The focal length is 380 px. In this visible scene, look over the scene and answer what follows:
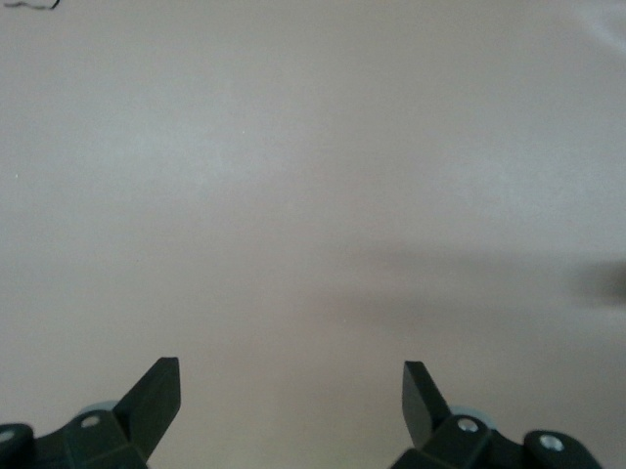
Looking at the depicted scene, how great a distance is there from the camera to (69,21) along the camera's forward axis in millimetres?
579

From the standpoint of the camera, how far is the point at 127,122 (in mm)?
598

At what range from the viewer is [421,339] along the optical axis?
2.135 feet

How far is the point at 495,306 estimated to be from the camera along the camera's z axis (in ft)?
2.125

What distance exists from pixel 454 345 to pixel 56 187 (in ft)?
2.337

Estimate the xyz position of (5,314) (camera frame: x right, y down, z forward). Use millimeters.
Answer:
(-518, 126, 627)

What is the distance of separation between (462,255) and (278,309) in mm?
322

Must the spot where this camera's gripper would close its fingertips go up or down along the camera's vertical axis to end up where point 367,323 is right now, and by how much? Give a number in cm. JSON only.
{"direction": "down", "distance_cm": 8.3}

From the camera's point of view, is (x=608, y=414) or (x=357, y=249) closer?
(x=357, y=249)

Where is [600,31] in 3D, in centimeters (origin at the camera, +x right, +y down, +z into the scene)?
(45.3, -33.1, 60.2)

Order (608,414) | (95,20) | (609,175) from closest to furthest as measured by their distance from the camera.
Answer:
1. (95,20)
2. (609,175)
3. (608,414)

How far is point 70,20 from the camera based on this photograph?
1.900 feet

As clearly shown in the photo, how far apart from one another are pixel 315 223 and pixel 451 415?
0.519 meters

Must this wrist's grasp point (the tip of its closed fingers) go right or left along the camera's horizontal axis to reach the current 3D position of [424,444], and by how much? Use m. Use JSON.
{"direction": "right", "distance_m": 0.036}

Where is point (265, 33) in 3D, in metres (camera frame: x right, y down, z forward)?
(-0.079, -0.321, 0.589)

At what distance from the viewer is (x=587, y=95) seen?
61.3 cm

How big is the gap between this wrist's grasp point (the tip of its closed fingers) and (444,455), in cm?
8.4

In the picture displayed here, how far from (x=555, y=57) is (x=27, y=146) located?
85.6cm

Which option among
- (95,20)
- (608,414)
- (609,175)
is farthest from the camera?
(608,414)

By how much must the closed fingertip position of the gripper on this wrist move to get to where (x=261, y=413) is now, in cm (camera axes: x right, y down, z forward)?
(-8.5, 24.4, 49.5)

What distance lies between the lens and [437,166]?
2.033ft

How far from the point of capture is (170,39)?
586 millimetres

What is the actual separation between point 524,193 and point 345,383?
442mm

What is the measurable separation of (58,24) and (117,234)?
0.332 metres

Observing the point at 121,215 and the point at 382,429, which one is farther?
the point at 382,429

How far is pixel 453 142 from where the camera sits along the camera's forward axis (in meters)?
0.616
